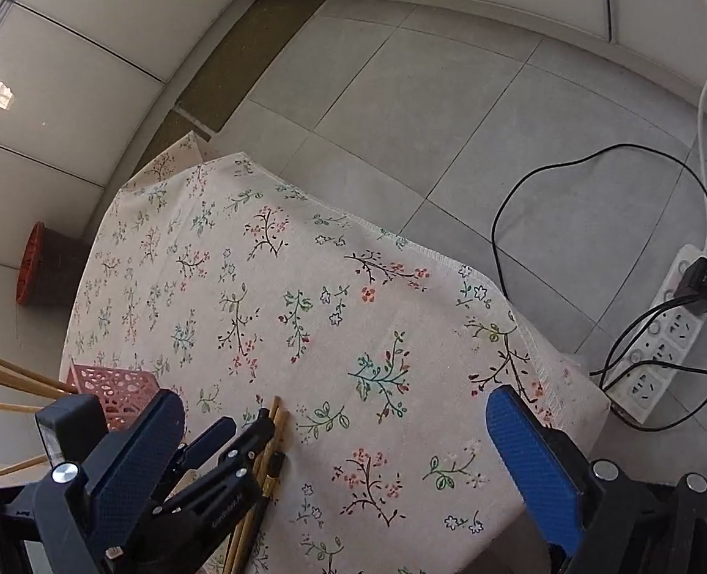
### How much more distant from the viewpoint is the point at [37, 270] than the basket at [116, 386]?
45.4 cm

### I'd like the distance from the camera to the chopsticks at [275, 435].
26.3 cm

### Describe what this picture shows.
A gripper with blue pads is held over a table covered with a floral cloth, with thin sticks and a pink holder on the left and a power strip on the right.

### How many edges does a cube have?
A cube has twelve edges.

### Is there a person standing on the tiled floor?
No, nobody is standing on the floor.

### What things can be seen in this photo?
Floral cloth, sticks, pink holder, red container, power strip, cables, gripper

